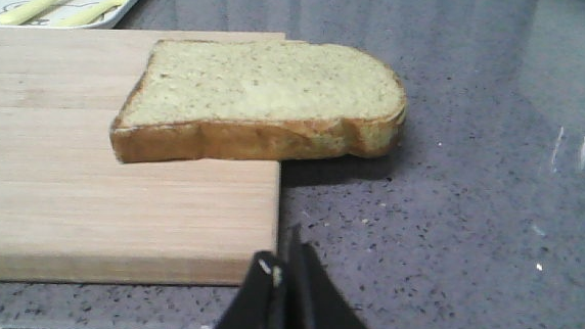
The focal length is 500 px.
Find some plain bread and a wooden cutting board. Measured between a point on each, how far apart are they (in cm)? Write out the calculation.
Plain bread: at (260, 99), depth ≈ 25.1 cm
Wooden cutting board: at (76, 173), depth ≈ 22.5 cm
Difference across the image ≈ 8.9 cm
Depth difference = 25.1 − 22.5 = 2.6 cm
Total distance = √(difference across the image² + depth difference²) = √(8.9² + 2.6²) = 9.3 cm
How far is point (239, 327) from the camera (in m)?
0.081
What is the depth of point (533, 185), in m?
0.248
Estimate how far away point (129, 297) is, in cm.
18.5
